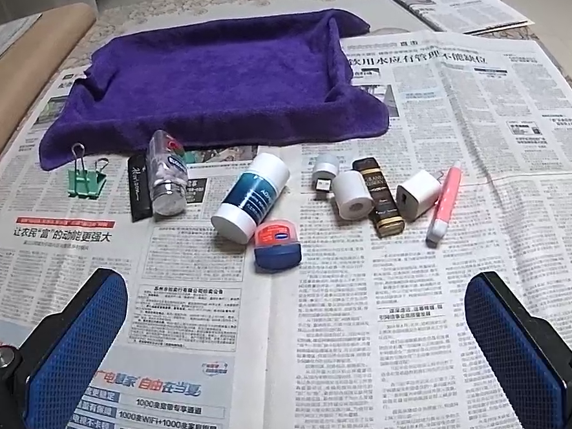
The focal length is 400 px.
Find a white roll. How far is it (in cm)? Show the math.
Pixel: (354, 203)
Edge pixels: (344, 170), (359, 218)
Apparent span = √((359 - 344)² + (218 - 170)²) = 50 px
Real span ≈ 4.1 cm
Depth = focal length × real span / apparent span = 400 × 4.1 / 50 = 32.8 cm
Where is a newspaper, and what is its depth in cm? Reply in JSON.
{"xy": [337, 387], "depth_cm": 23.2}
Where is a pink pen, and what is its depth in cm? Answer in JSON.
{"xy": [441, 221], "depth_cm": 29.7}
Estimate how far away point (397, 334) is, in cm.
25.4
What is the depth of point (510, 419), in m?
0.196
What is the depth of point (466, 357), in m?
0.233
